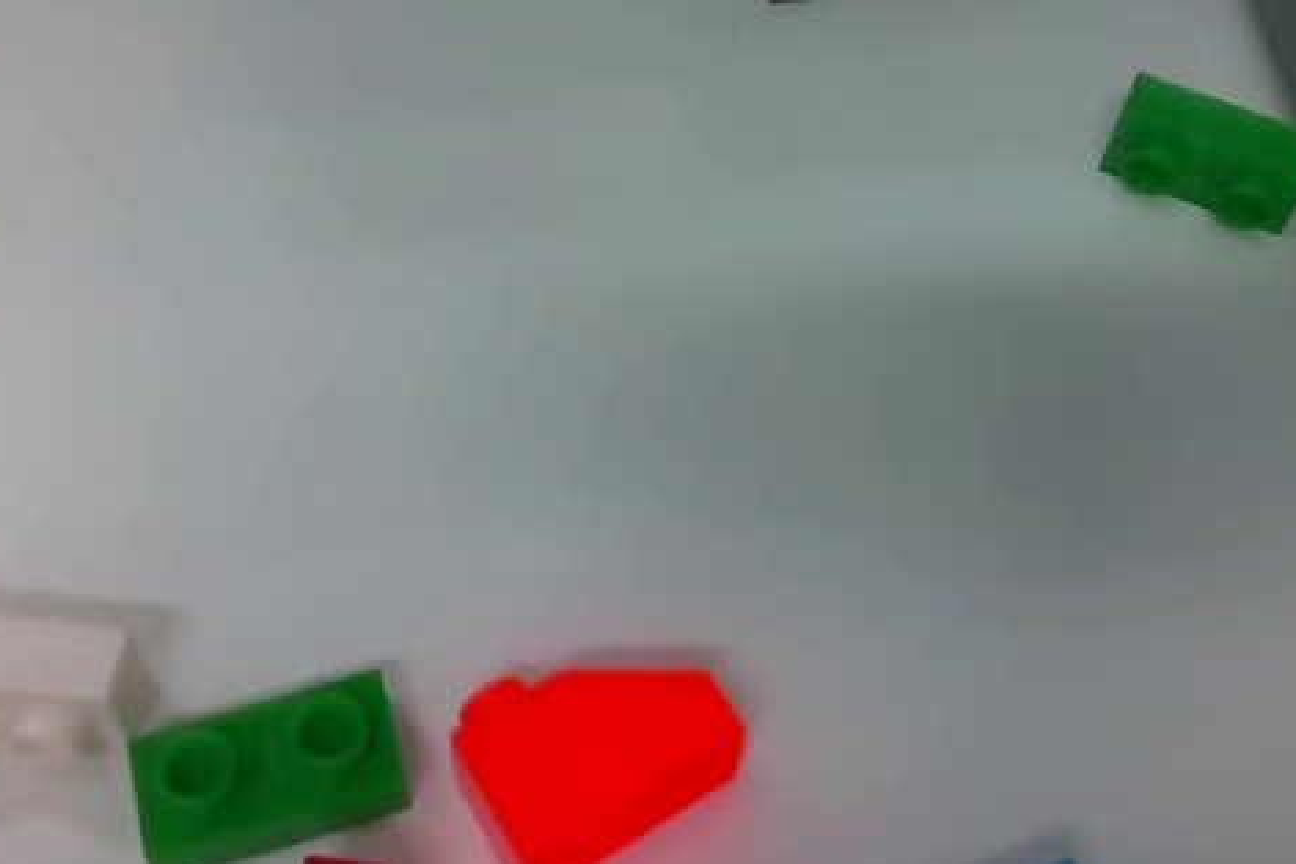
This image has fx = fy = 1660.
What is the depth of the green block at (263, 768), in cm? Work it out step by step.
Real size ~ 1.7 cm
Edge pixels: (246, 705), (285, 845)
Size in the image = sqrt((285 - 246)**2 + (845 - 705)**2) = 145 px
Distance = focal length * real size / size in the image = 1660 * 1.7 / 145 = 19.5 cm
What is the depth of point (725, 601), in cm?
22.6
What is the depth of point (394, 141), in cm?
27.0
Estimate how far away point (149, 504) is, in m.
0.228
